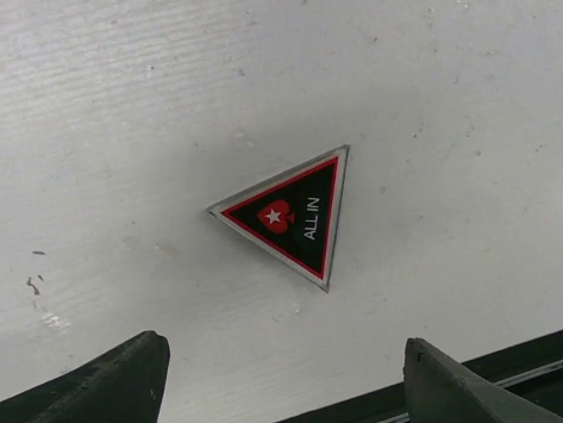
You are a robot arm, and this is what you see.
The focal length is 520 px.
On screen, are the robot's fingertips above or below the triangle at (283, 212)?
Below.
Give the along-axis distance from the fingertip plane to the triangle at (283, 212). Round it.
Approximately 10 cm.
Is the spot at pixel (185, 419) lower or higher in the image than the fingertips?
Lower.
